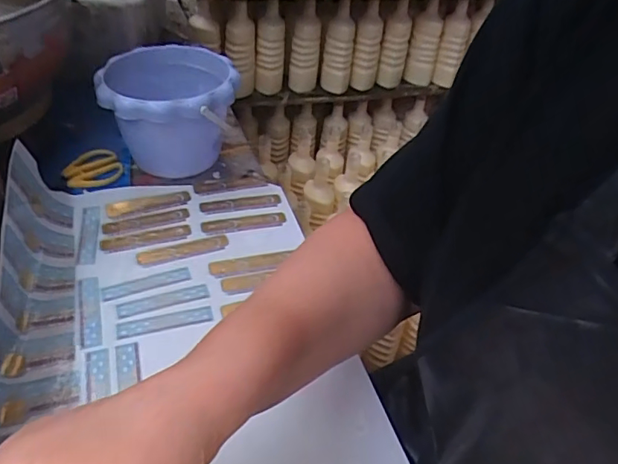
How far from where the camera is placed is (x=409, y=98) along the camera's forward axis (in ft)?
4.862

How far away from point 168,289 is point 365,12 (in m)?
1.065

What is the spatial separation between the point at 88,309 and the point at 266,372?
0.277 m

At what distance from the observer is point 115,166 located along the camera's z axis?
600mm

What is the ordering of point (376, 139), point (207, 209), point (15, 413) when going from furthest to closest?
point (376, 139) → point (207, 209) → point (15, 413)

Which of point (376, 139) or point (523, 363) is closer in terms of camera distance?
point (523, 363)

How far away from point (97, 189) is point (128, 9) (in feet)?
0.954

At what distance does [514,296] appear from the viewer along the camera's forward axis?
0.835 feet

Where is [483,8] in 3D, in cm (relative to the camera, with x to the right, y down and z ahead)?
(47.0, -60.2, 141.9)

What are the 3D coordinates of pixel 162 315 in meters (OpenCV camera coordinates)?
(-0.132, 0.075, 0.459)

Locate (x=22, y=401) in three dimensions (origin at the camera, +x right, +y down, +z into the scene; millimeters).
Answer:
(-220, 130, 387)

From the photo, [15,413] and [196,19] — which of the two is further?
[196,19]

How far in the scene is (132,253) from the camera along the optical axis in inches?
20.38

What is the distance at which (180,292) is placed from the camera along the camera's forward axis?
18.98 inches

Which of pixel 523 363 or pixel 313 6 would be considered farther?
pixel 313 6

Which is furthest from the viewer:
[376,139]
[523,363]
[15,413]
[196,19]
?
[376,139]

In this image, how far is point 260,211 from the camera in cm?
57.8

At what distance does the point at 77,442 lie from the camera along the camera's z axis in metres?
0.197

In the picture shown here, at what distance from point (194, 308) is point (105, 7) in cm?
45.2

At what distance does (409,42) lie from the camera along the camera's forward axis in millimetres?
1396

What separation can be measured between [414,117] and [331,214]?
19.99 inches

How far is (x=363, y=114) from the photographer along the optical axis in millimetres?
1477

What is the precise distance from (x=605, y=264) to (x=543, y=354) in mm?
48
